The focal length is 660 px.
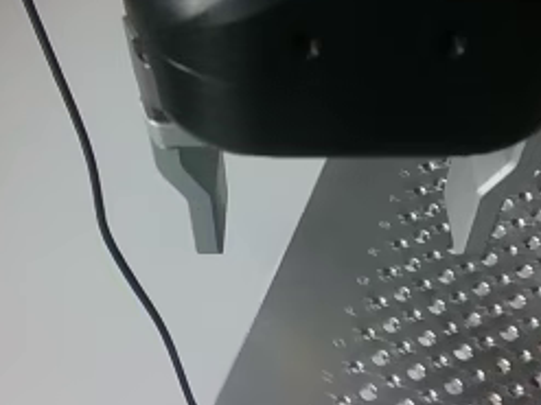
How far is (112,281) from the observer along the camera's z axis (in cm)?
39.2

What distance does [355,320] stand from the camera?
0.366 m

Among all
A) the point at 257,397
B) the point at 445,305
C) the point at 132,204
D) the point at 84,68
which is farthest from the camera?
the point at 84,68

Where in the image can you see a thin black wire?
(104,228)

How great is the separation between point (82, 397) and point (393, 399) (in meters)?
0.164

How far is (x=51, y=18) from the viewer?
51.0 cm

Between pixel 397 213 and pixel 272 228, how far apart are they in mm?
76

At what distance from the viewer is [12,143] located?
44.9cm

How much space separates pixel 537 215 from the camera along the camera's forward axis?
1.305 ft

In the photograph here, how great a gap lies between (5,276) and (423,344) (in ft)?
0.803

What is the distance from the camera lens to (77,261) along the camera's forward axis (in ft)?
1.311

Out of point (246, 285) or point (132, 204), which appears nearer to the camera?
point (246, 285)

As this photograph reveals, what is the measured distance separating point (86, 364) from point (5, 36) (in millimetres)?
270

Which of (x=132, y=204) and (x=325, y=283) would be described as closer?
(x=325, y=283)

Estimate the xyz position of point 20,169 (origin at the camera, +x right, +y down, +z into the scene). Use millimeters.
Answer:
(-162, -21, 438)

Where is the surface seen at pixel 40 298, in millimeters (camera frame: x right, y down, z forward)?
(-133, 56, 388)

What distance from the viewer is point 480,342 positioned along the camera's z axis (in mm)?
359

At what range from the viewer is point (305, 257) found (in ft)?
1.272
